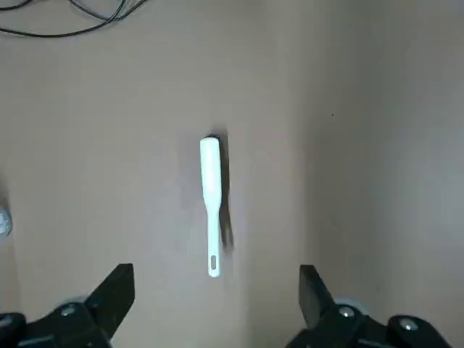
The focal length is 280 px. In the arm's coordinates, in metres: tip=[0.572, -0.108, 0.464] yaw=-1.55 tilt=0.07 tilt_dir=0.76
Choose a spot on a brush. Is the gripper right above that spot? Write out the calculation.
Brush: pixel (211, 203)
Going straight down, the gripper lands at: (243, 186)
Offset right in the picture: about -0.064 m
Offset up in the picture: about -0.030 m
Picture right, in the arm's axes = (cos(yaw), sin(yaw)) = (cos(-1.55), sin(-1.55)) = (0.021, -1.000)
Picture up, in the arm's axes = (-sin(yaw), cos(yaw)) = (1.000, 0.021)
Move = offset right * picture right + offset up * picture up = -0.064 * (0.021, -1.000) + (-0.030) * (1.000, 0.021) = (-0.031, 0.063) m
New position = tip + move = (0.572, -0.108) + (-0.031, 0.063) = (0.541, -0.045) m
Length of the move = sqrt((-0.031)^2 + 0.063^2) = 0.070 m
Lined up (within 0.02 m)? 0.070 >= 0.02, so no
